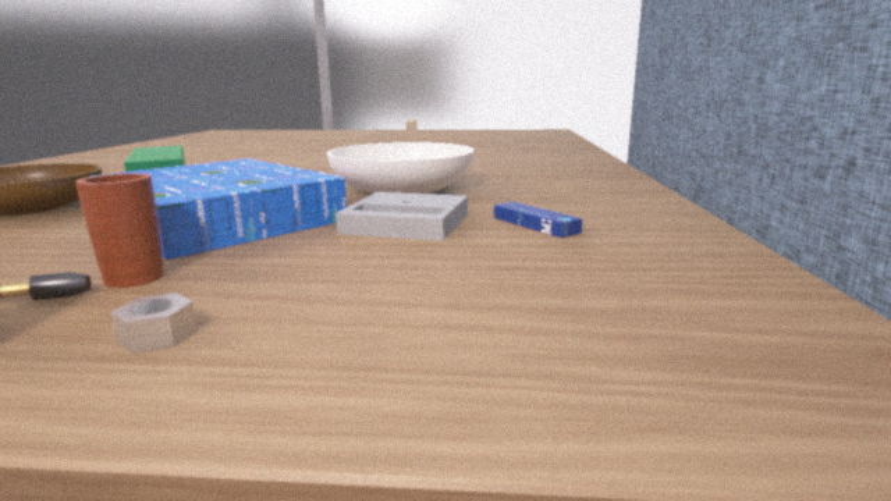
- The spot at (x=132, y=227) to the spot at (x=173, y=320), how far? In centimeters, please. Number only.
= 8.5
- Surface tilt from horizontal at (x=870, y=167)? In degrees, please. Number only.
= 90
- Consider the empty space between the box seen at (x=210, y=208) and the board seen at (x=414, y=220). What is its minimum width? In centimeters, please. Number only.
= 0.8
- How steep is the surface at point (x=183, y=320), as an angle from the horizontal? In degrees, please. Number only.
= 90
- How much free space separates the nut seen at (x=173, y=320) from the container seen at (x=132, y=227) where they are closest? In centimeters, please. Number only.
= 5.6
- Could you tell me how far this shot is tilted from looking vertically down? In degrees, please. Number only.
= 73
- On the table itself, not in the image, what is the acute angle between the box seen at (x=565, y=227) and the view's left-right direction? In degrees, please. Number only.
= 55
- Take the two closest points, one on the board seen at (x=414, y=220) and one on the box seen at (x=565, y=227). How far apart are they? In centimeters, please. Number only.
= 2.2
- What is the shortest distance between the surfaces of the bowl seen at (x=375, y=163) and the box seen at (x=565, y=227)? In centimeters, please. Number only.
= 7.5
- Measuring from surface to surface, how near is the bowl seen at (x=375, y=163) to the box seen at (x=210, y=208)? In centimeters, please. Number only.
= 3.8
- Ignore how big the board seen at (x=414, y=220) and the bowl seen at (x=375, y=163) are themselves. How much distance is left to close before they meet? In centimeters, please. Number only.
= 2.0
